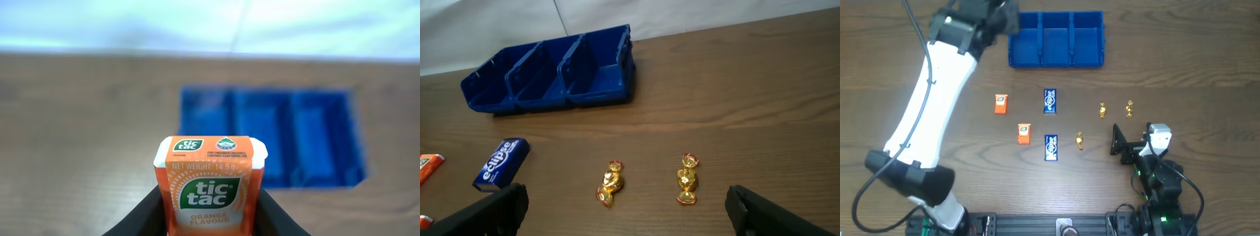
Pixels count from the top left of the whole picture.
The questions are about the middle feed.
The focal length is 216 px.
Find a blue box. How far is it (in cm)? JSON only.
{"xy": [500, 163], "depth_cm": 28.5}
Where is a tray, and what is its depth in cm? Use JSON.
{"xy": [551, 69], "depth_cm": 47.8}
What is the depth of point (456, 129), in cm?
42.5
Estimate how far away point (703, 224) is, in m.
0.200
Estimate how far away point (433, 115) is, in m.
0.496
